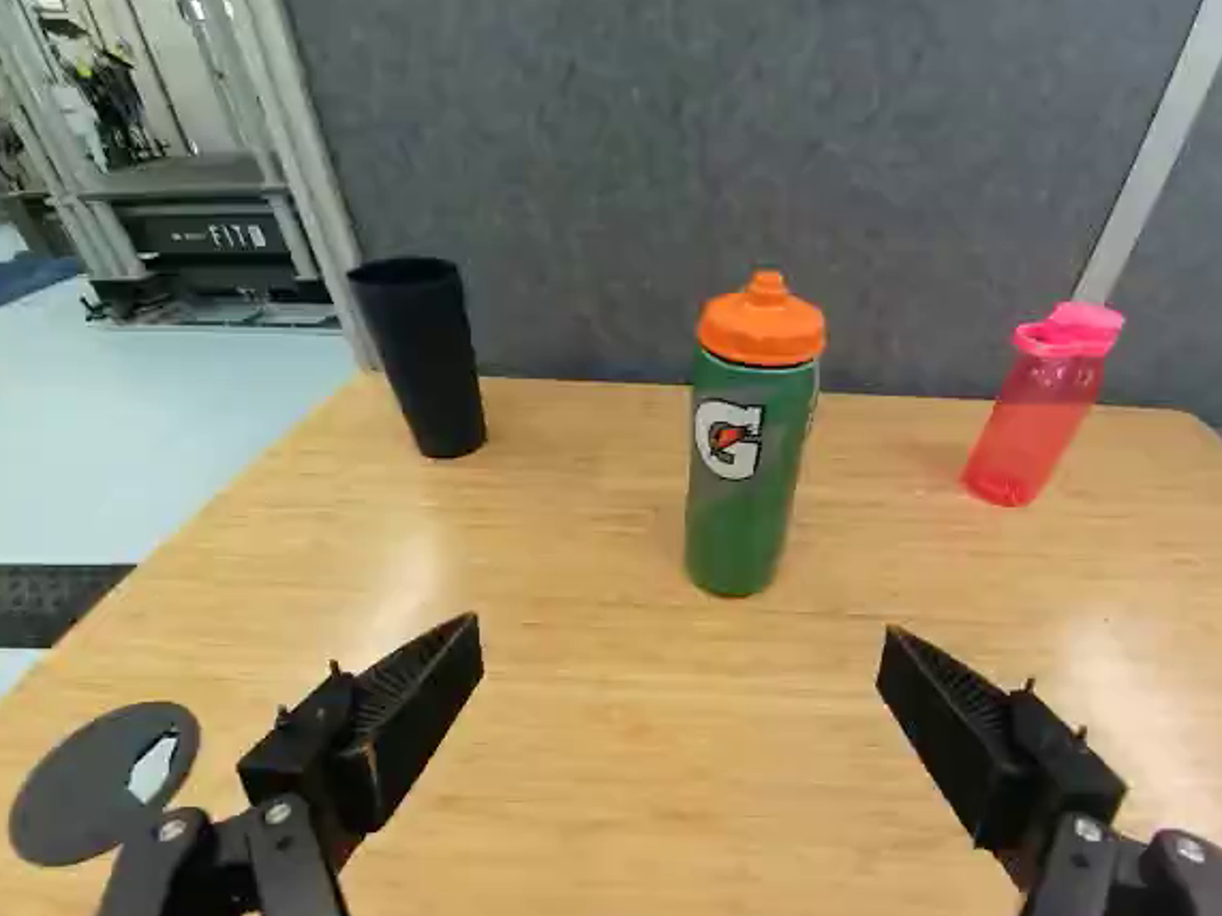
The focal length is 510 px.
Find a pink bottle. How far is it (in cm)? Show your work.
Position in the image: (1041, 407)
Edge pixels: (1002, 505), (1078, 303)
Size in the image = √((1078 − 1002)² + (505 − 303)²) = 216 px
Actual size ≈ 17.3 cm
Depth = focal length × actual size / size in the image = 510 × 17.3 / 216 = 40.8 cm
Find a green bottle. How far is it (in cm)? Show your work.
Position in the image: (747, 478)
Edge pixels: (738, 595), (766, 271)
Size in the image = √((766 − 738)² + (595 − 271)²) = 325 px
Actual size ≈ 21.1 cm
Depth = focal length × actual size / size in the image = 510 × 21.1 / 325 = 33.1 cm
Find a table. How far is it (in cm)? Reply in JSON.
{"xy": [636, 820], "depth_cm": 26.0}
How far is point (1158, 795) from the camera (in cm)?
27.7
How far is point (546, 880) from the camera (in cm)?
23.8
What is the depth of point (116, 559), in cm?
126.2
